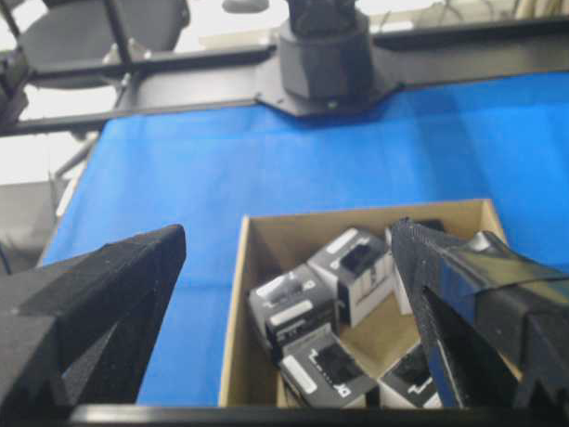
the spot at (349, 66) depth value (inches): 30.1
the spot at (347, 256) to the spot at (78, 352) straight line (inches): 16.8
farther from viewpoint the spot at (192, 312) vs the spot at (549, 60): spot at (549, 60)
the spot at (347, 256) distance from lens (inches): 20.1
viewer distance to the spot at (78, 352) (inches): 3.6
